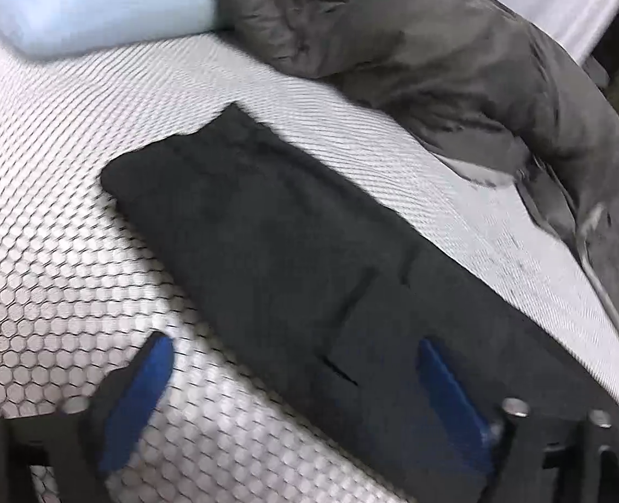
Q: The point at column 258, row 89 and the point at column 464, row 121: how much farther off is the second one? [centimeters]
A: 10.2 centimeters
